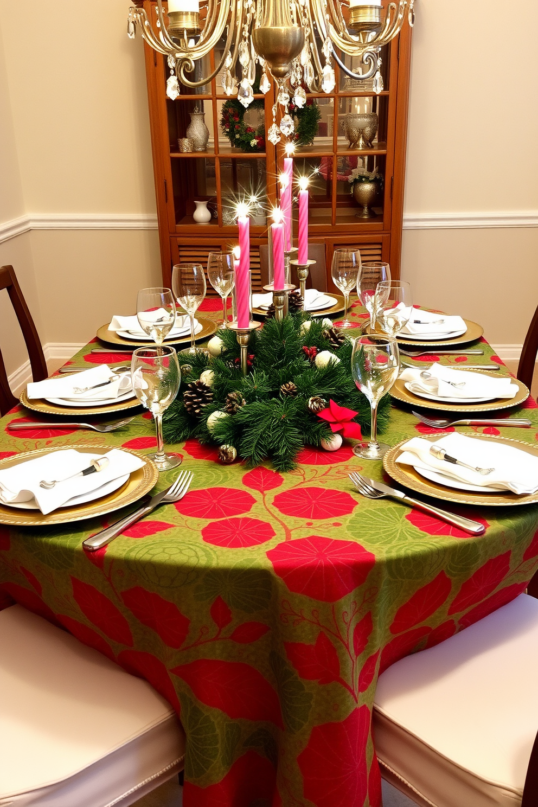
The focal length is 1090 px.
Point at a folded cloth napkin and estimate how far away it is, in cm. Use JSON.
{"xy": [458, 378], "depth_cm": 239.9}
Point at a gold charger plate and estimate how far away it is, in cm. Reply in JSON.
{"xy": [460, 408], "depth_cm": 229.6}
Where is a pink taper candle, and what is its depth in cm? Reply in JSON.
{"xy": [243, 273], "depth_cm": 212.8}
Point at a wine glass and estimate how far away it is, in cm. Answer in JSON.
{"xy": [373, 382], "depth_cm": 204.8}
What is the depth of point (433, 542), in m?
1.828
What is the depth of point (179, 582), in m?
1.797
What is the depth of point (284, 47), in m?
2.386
